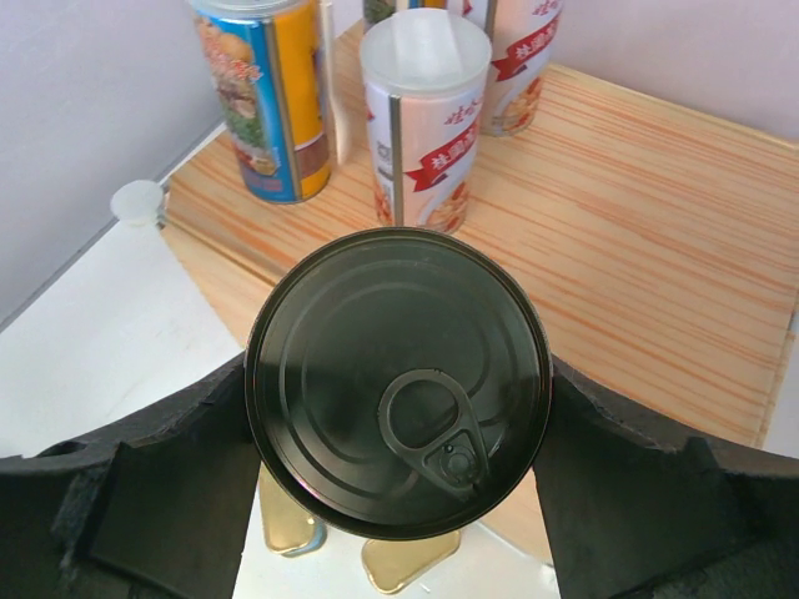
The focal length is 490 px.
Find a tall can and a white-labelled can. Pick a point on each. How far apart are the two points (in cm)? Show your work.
Tall can: pixel (259, 44), depth ~ 24.1 cm
White-labelled can: pixel (422, 127), depth ~ 24.7 cm
Gap across the image ~ 9.1 cm
Depth gap = 24.7 - 24.1 = 0.6 cm
Distance = sqrt(gap across the image**2 + depth gap**2) = sqrt(9.1**2 + 0.6**2) = 9.1 cm
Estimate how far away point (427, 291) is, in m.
0.12
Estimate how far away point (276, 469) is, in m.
0.12
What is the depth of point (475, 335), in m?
0.12
